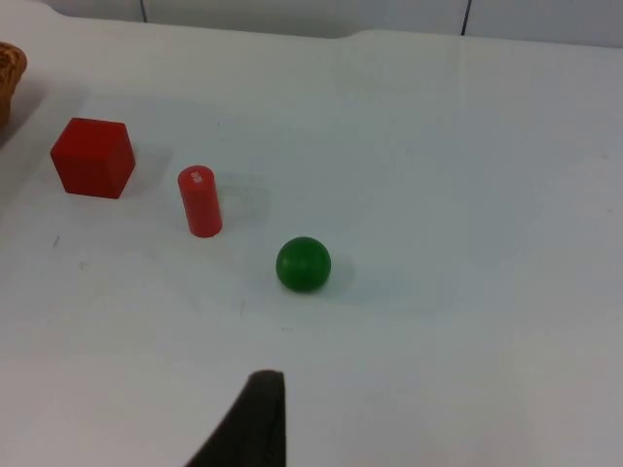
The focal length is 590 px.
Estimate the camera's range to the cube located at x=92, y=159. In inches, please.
That's 20 in.
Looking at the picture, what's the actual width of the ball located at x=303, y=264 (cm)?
Roughly 4 cm.
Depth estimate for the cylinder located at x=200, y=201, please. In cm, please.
48 cm from the camera.
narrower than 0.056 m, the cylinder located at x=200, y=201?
Yes
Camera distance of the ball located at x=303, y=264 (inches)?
18 in or so.
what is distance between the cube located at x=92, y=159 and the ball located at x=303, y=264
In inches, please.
Approximately 8 in.
